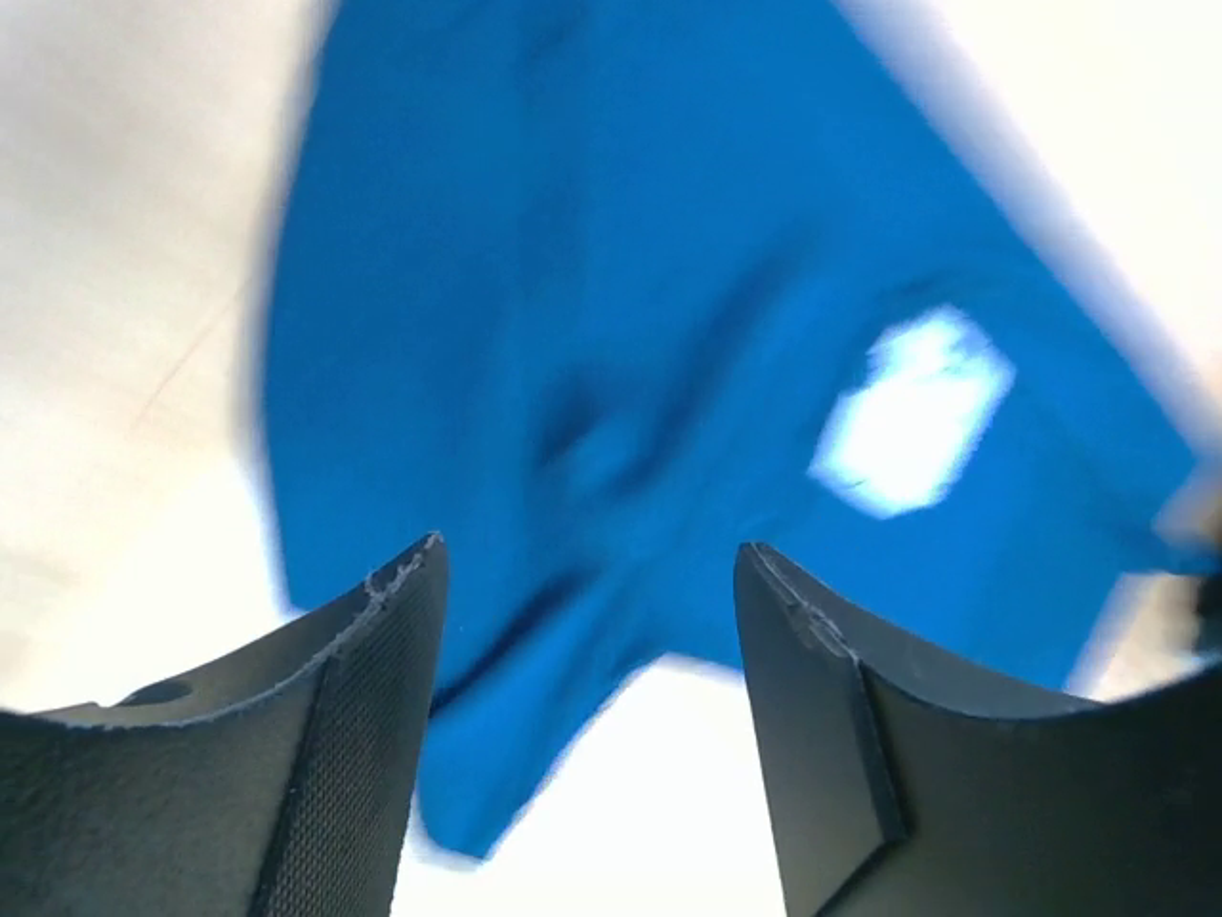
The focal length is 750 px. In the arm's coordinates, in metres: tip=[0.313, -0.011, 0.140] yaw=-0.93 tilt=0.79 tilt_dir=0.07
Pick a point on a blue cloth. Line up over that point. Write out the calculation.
Blue cloth: at (600, 243)
Where the gripper would land: (418, 435)
Offset right in the picture ≈ 0.072 m
Offset up in the picture ≈ 0.066 m
Picture right, in the arm's axes = (cos(yaw), sin(yaw)) = (cos(-0.93), sin(-0.93)) = (0.598, -0.802)
Picture up, in the arm's axes = (-sin(yaw), cos(yaw)) = (0.802, 0.598)
Move = offset right × picture right + offset up × picture up = 0.072 × (0.598, -0.802) + 0.066 × (0.802, 0.598) = (0.096, -0.018) m
Goal = tip + move = (0.313, -0.011) + (0.096, -0.018) = (0.409, -0.029) m
Distance to move = √(0.096² + (-0.018)²) = 0.098 m
Lined up before the move (within 0.02 m)? 0.098 ≥ 0.02, so no
